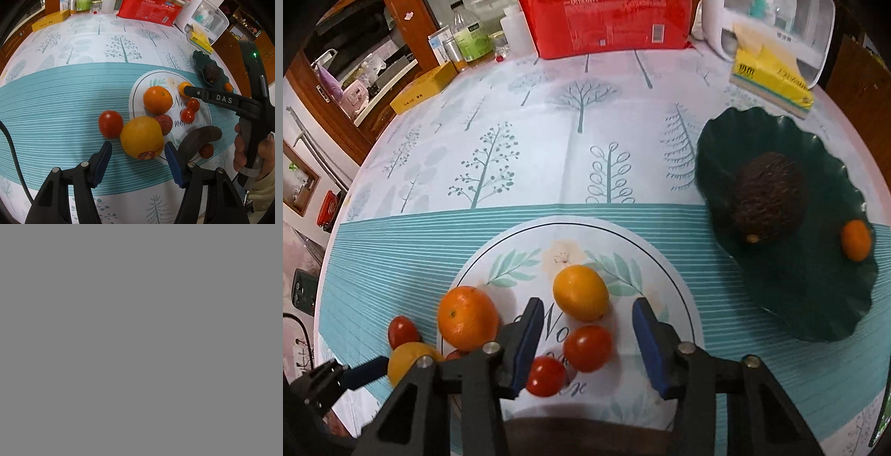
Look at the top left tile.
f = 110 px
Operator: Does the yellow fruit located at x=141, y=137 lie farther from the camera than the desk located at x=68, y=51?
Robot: no
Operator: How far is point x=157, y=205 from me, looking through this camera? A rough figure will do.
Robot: approximately 5 inches
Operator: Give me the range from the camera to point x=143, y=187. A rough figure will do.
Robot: approximately 5 inches
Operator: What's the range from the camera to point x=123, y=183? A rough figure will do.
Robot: approximately 5 inches
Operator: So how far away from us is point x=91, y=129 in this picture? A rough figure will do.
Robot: approximately 5 inches
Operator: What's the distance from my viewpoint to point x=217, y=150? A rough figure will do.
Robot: approximately 7 inches
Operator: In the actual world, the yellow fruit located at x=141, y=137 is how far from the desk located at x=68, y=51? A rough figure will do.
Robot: approximately 10 inches
